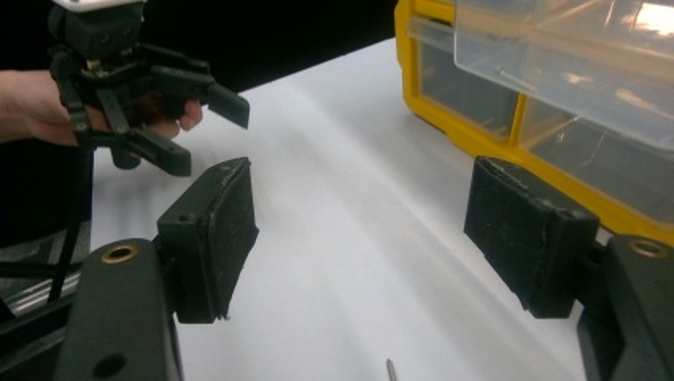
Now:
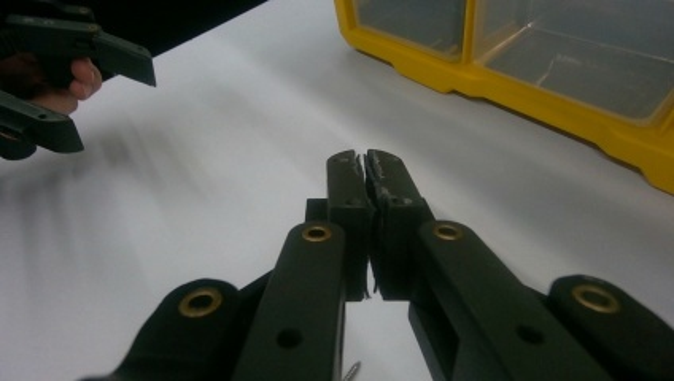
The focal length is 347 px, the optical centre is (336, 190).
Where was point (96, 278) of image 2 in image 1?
hidden
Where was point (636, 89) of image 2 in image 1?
[663, 196]
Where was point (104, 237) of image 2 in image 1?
hidden
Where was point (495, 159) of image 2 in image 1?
hidden
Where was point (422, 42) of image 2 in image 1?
[475, 119]
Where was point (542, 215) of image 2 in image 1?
hidden
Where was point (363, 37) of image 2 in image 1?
[423, 105]
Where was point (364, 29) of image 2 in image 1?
[425, 99]
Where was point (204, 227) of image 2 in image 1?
[265, 250]
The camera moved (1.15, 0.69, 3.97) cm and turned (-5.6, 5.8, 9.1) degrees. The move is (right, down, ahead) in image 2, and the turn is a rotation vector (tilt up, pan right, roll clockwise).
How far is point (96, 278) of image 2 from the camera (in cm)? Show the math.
Match in image 1: hidden, so can't triangulate
Depth ≈ 22.6 cm
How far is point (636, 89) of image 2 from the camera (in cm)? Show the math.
Match in image 1: (663, 196)
Lens distortion: small
Corrected for the turn = (663, 196) rotated by (5.6, -5.8, -9.1) degrees = (600, 118)
Parallax in x = 600 − 636 = -36 px
Pixels from centre = 600 − 336 = 264 px
Depth = (focal length × move right − pixels from centre × move ahead) ÷ parallax = (347 × 1.15 − 264 × 3.97) ÷ (-36) = (399.05 − 1048.08) ÷ (-36) = -649.03 ÷ (-36) = 18.0 cm
